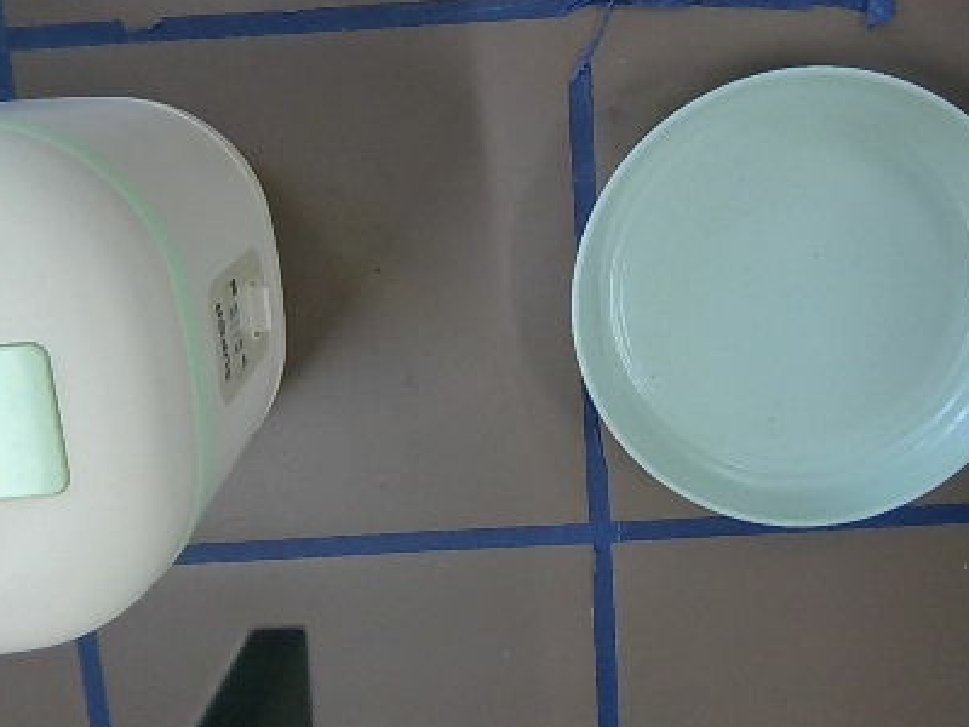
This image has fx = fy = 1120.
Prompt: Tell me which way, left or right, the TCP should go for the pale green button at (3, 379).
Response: Left.

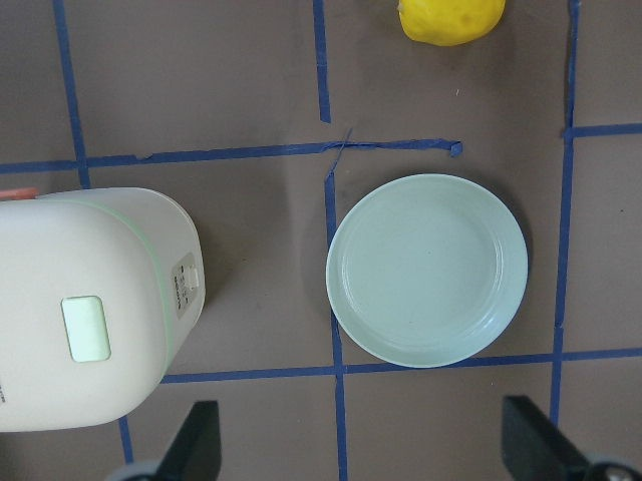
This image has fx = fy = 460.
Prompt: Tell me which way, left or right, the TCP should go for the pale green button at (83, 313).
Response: Left.

